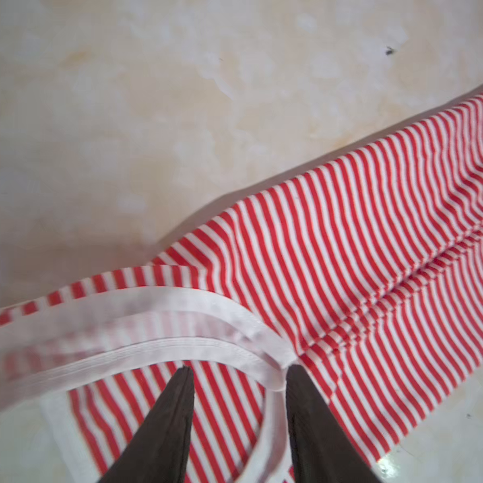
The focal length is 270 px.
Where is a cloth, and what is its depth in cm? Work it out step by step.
Location: (379, 269)
Edge pixels: (267, 189), (384, 454)
Size in the image = sqrt((384 - 267)^2 + (454 - 189)^2) = 290 px
Actual size ≈ 20.3 cm
Depth = focal length * actual size / size in the image = 270 * 20.3 / 290 = 18.9 cm
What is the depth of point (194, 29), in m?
0.172
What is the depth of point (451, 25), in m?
0.229
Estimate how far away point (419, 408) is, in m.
0.206
